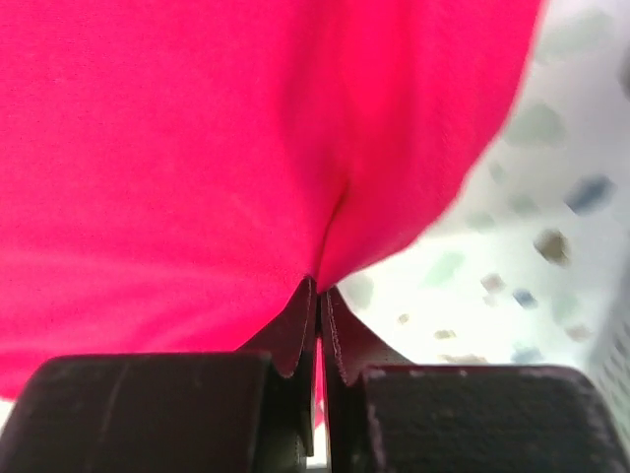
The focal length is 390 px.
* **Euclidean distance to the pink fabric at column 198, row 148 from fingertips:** 6.7 centimeters.
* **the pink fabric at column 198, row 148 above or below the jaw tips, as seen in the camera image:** Above.
